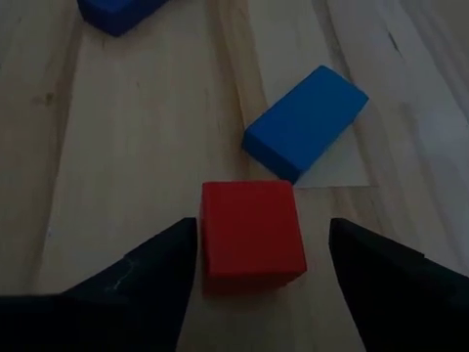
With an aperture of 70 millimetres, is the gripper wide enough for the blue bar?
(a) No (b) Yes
(b)
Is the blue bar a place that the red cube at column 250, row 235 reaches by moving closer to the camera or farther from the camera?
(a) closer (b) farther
(b)
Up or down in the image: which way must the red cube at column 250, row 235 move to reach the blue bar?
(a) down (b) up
(b)
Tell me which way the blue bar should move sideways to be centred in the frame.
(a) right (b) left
(b)
